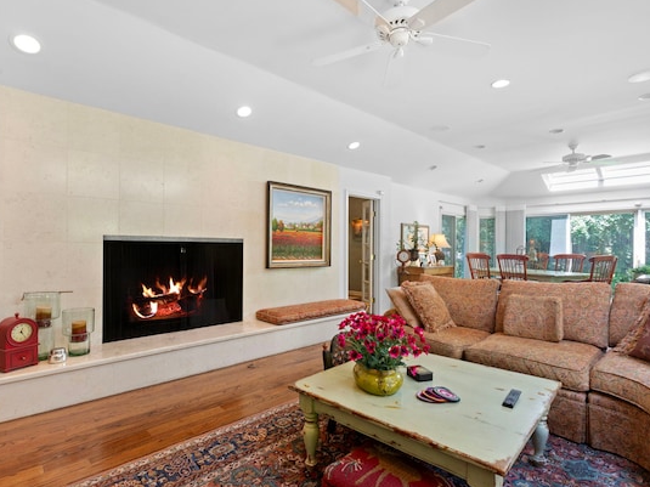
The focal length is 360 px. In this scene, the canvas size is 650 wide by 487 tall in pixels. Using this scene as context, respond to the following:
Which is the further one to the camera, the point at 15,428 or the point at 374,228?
the point at 374,228

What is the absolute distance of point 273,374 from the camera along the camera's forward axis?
3.35 meters

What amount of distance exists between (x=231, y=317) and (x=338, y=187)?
7.97 ft

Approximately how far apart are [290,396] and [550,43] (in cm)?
335

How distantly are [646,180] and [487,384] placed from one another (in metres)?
7.19

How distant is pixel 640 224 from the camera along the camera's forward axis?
7.23 m

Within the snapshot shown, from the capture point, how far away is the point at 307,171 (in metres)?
4.91

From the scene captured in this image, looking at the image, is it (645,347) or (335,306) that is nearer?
(645,347)

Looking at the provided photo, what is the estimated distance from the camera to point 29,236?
278 centimetres

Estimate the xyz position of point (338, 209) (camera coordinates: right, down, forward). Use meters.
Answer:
(0.19, -0.50, 5.33)

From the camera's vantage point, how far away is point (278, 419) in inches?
98.2

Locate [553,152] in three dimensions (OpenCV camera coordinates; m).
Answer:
(3.73, -1.49, 6.02)

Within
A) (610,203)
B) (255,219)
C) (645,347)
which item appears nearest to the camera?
(645,347)

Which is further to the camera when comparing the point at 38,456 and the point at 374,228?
the point at 374,228

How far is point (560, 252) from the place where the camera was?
816 cm

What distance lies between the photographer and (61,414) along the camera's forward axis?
248 centimetres

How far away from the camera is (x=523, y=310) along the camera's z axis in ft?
10.0

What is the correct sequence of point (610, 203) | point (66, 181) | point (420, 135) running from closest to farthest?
point (66, 181), point (420, 135), point (610, 203)

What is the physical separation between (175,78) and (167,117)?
1.72ft

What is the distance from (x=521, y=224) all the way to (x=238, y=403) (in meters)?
8.09

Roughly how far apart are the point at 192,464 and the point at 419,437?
4.22ft

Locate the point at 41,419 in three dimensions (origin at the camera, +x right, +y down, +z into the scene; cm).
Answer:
(-193, 120, 240)

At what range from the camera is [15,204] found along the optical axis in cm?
271
